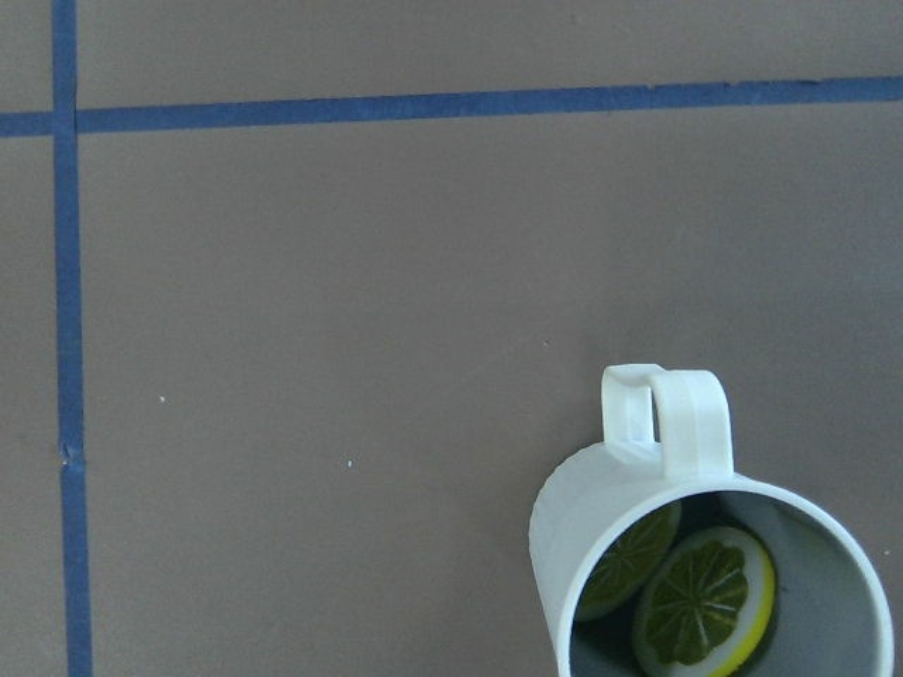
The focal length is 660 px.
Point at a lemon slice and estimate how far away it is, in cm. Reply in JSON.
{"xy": [707, 602], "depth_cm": 21.6}
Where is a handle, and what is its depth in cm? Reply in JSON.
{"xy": [692, 402], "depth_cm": 17.6}
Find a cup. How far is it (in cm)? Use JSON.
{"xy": [618, 478], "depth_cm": 19.5}
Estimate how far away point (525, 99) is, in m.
0.262
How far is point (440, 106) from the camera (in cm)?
26.2
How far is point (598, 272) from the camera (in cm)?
26.0
